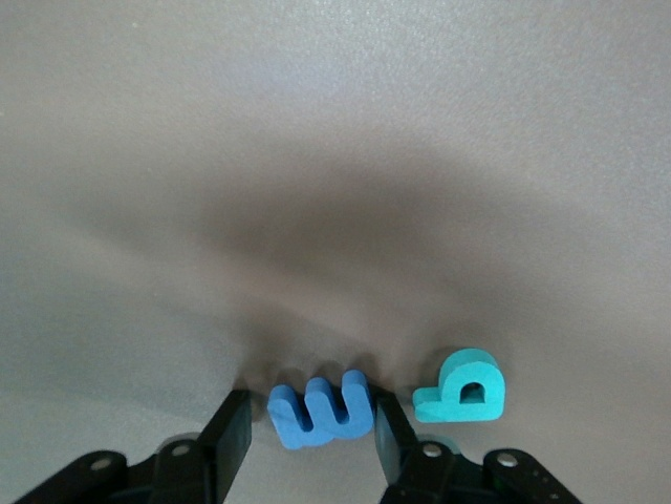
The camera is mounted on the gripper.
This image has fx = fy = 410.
Query: Tell me how far it is between point x=624, y=24 and the teal letter seen at x=468, y=386.
Result: 11.7 cm
Query: Tell me how far it is between point x=458, y=90 and point x=424, y=310.
Result: 6.9 cm
Query: Tell me how far it is between point x=317, y=55 and point x=14, y=249.
Result: 11.6 cm
Query: Tell me how far it is between point x=252, y=63 and point x=43, y=448.
Result: 16.9 cm
Query: So how far away from us is point x=424, y=310 in this picture?
Result: 13.6 cm
Query: Depth reading at the teal letter seen at x=468, y=386?
Result: 14.4 cm
